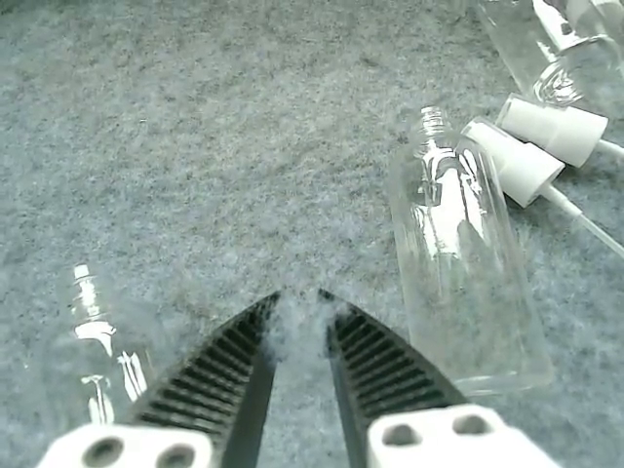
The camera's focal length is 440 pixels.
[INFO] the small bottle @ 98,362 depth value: 6.6 inches
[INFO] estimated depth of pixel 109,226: 7.7 inches
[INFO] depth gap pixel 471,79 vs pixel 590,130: 1.6 inches
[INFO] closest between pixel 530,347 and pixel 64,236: pixel 530,347
